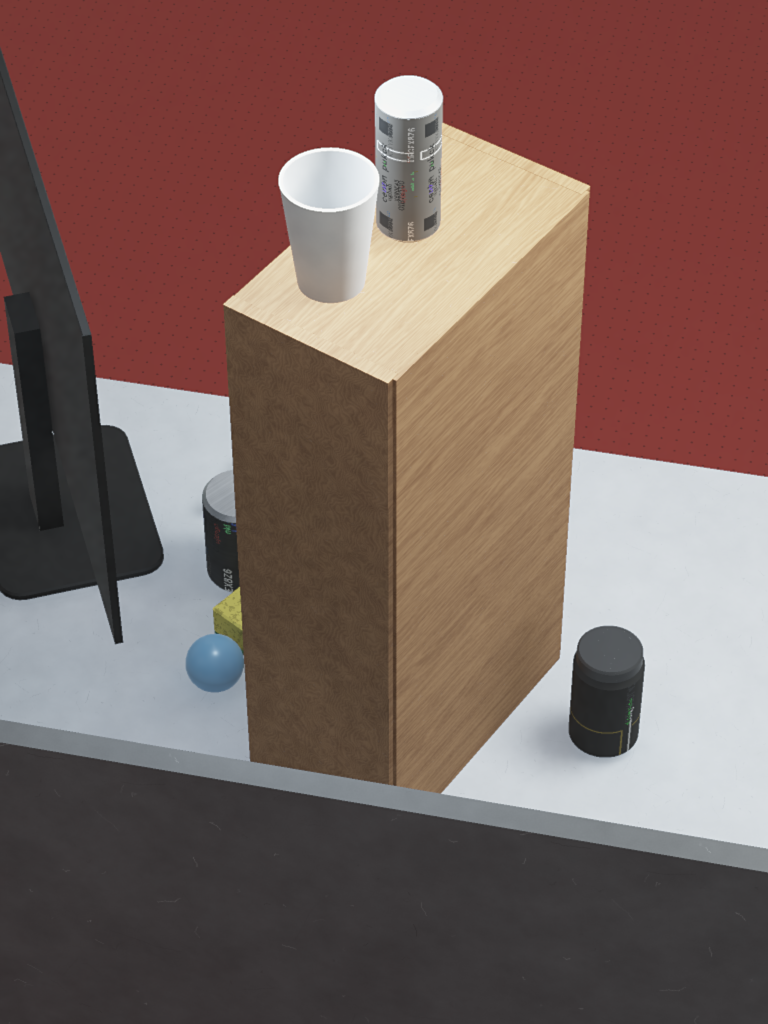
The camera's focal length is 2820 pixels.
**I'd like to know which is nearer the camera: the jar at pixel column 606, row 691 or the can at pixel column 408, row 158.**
The can.

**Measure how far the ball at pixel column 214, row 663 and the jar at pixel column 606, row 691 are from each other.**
Around 0.38 m.

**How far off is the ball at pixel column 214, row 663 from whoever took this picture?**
Around 2.69 m.

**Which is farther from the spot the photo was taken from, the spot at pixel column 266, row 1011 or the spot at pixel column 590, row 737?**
The spot at pixel column 590, row 737.

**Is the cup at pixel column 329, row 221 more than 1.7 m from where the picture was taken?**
Yes.

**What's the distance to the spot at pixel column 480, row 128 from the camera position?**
Around 4.75 m.

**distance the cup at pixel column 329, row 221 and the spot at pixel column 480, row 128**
Around 2.62 m.

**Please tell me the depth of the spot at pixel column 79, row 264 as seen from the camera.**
Around 4.51 m.

